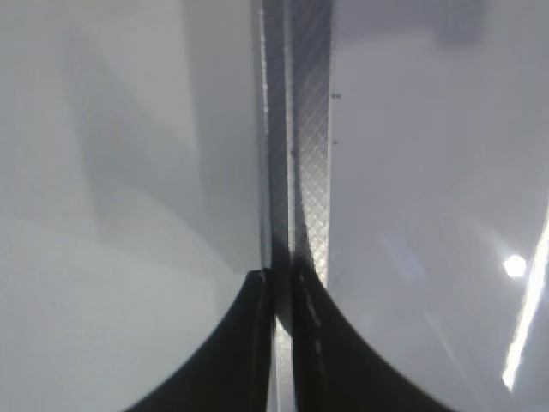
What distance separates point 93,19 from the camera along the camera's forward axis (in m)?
0.118

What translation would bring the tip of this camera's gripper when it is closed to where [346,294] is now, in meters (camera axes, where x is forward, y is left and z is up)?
(0.052, -0.026, -0.007)

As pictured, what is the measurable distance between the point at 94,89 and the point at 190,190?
4.3cm

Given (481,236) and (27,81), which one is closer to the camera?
(27,81)

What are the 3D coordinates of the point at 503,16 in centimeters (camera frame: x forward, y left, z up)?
(13.3, -7.2, 5.5)

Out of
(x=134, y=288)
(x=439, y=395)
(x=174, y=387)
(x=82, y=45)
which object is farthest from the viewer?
(x=439, y=395)

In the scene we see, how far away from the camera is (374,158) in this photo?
0.146 m

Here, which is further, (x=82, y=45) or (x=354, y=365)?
(x=82, y=45)

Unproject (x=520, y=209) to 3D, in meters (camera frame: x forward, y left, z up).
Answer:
(0.166, -0.096, -0.007)

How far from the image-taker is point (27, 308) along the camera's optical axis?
0.514ft

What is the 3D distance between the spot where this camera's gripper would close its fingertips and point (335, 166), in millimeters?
54

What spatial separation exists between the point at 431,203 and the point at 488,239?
33 millimetres

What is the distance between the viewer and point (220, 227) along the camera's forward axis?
0.152 meters

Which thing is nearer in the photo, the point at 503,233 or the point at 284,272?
the point at 284,272

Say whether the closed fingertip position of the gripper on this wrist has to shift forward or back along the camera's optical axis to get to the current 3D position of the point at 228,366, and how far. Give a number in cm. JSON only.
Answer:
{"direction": "back", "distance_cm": 4.7}

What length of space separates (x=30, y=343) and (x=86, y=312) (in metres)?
0.026

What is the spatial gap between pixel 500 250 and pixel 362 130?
8.3 cm

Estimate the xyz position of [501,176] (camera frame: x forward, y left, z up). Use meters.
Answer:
(0.158, -0.084, 0.006)

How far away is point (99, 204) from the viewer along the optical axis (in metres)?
0.142

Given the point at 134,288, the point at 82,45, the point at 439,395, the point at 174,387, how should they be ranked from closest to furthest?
the point at 174,387 → the point at 82,45 → the point at 134,288 → the point at 439,395

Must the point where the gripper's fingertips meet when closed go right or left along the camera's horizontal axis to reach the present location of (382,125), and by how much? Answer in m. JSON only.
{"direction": "right", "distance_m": 0.033}

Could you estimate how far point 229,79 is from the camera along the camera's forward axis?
0.426 ft

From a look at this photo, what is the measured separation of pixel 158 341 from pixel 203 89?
0.105 metres

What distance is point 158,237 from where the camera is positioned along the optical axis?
5.95 inches

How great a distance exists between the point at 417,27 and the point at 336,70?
27mm

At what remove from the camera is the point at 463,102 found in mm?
143

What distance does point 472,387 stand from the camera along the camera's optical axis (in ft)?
0.695
